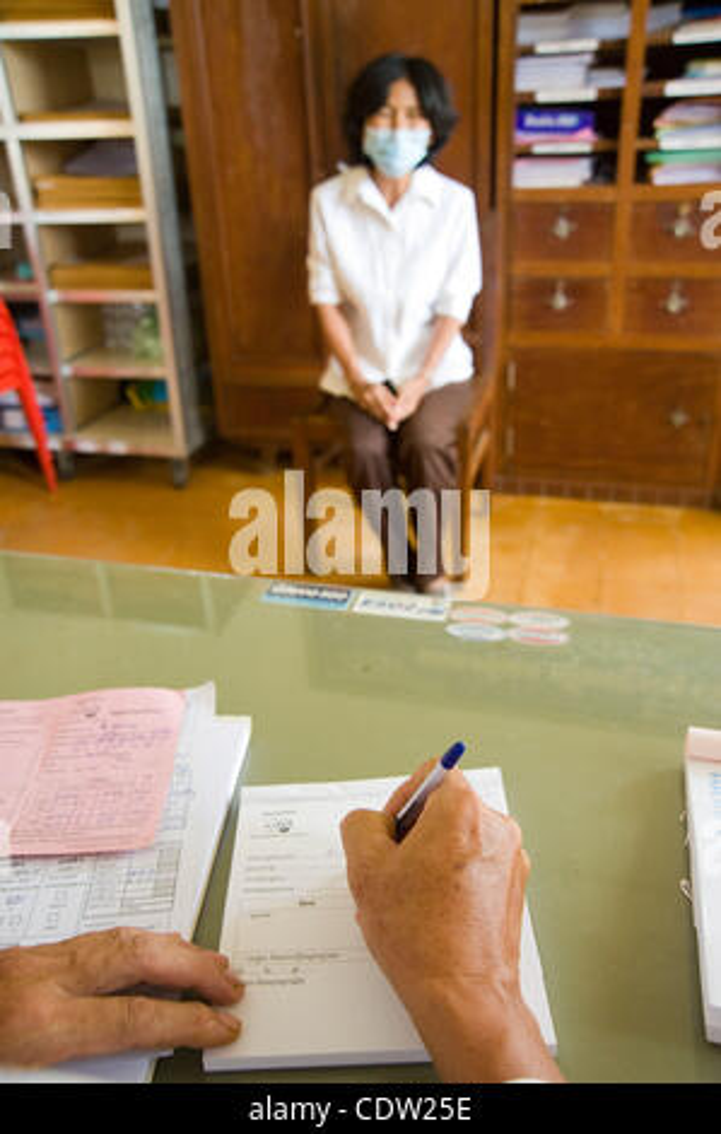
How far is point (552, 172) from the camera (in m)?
2.422
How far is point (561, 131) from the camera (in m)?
2.377
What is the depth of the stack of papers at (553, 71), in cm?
232.6
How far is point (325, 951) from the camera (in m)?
0.689
